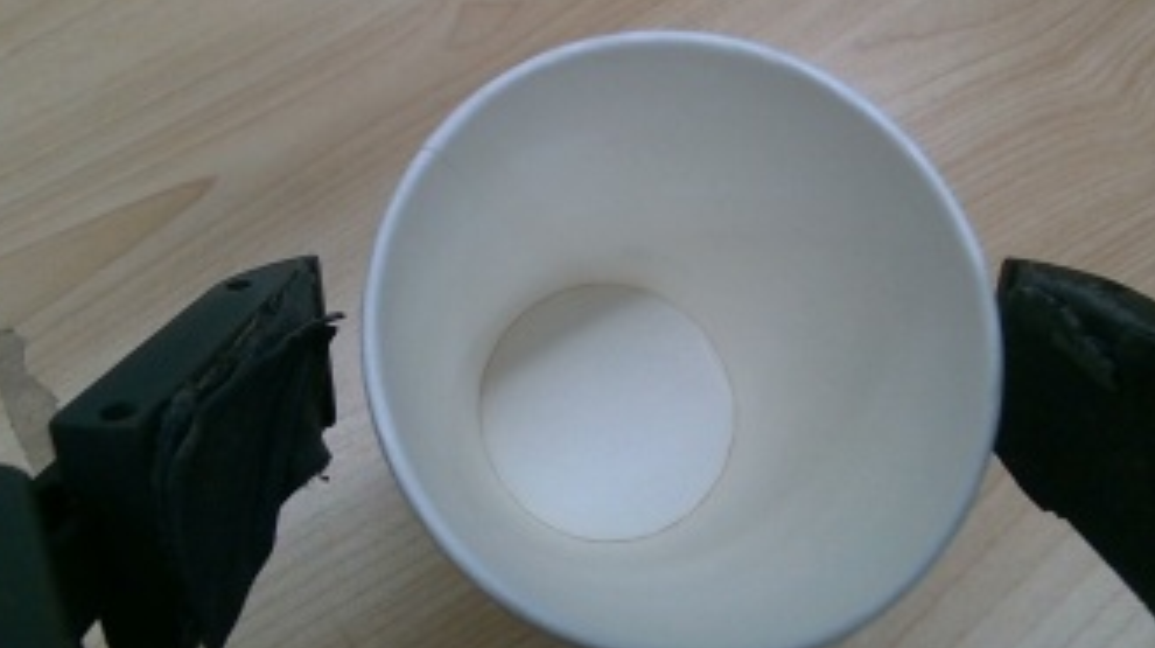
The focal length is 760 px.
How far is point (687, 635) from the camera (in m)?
0.078
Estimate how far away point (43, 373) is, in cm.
15.5
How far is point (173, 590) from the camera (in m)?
0.067
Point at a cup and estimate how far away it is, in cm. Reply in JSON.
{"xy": [684, 341], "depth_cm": 16.4}
